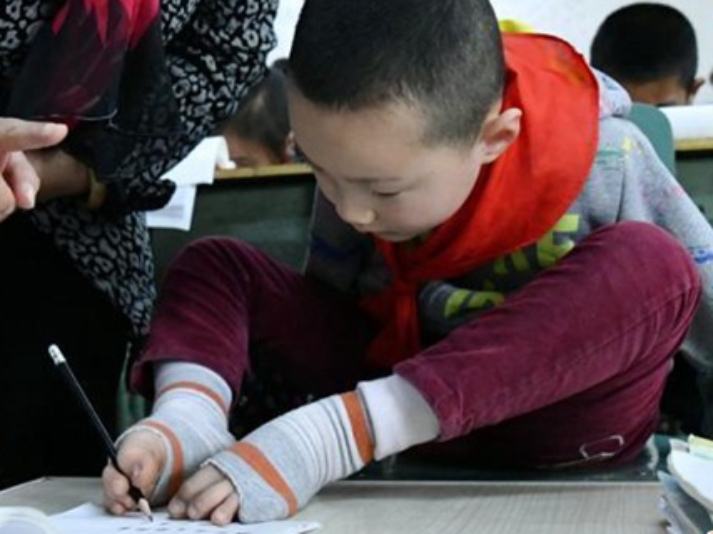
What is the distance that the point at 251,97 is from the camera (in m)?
2.96

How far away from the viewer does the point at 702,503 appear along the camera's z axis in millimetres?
699

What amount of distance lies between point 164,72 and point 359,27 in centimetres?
22

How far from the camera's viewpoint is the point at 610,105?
122cm

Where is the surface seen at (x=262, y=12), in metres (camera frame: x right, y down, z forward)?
(-0.09, -0.26, 1.22)

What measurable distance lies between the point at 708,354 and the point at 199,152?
3.18 ft

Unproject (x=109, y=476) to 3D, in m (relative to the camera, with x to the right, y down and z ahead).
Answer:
(-0.17, 0.15, 0.86)

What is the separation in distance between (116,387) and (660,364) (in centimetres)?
55

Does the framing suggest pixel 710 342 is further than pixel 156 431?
Yes

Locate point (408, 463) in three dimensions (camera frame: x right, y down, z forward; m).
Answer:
(0.05, 0.19, 1.20)

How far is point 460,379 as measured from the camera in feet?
3.03

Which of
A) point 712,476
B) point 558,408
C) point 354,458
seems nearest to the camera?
point 712,476

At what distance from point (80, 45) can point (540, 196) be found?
1.39 ft

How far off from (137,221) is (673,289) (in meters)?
0.55

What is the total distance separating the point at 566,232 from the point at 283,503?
17.0 inches

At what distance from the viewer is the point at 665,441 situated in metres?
1.34

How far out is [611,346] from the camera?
979 mm

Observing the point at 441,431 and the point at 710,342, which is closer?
the point at 441,431

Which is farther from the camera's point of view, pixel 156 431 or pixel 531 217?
pixel 531 217

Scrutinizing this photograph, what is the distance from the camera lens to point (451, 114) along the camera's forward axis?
3.41ft

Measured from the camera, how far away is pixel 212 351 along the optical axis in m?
1.07

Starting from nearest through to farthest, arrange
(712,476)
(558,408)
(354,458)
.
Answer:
(712,476)
(354,458)
(558,408)

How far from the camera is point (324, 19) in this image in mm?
1030
